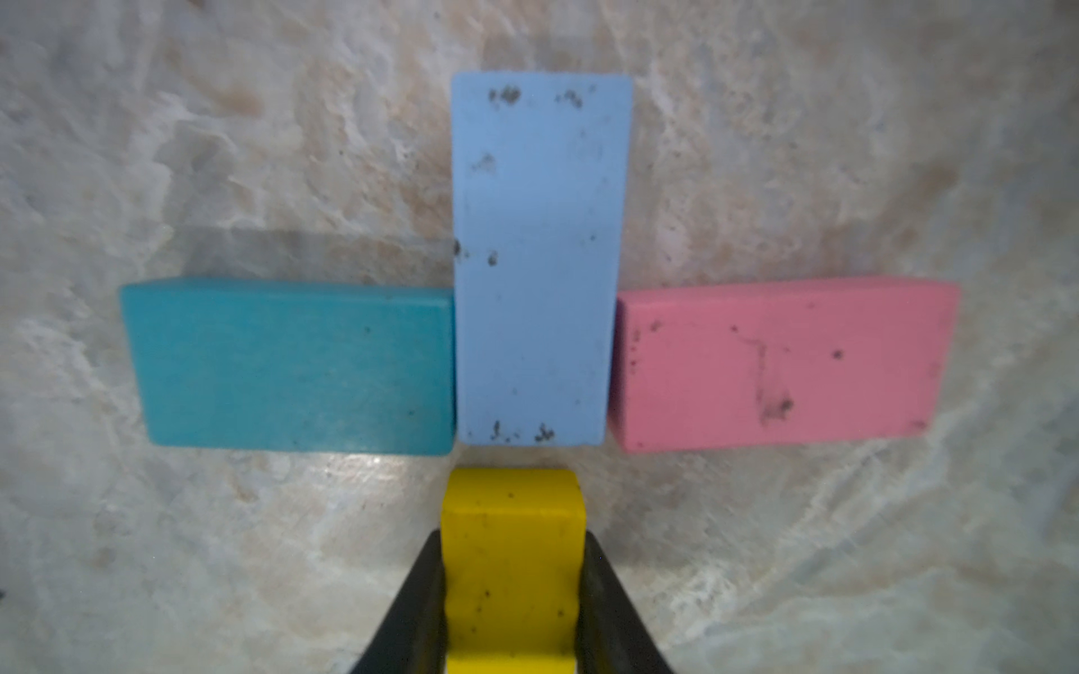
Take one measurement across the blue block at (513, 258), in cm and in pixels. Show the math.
Real size ≈ 2.9 cm
Edges: (454, 257), (619, 260)
Apparent size = √((619 - 454)² + (260 - 257)²) = 165 px
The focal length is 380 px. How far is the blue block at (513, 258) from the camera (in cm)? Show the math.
Distance from the camera = focal length × real size / apparent size = 380 × 2.9 / 165 = 6.7 cm
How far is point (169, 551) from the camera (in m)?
0.096
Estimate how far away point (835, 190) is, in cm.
7.8
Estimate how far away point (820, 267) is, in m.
0.082
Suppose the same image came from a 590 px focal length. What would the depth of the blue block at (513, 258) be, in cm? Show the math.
Distance from the camera = focal length × real size / apparent size = 590 × 2.9 / 165 = 10.4 cm
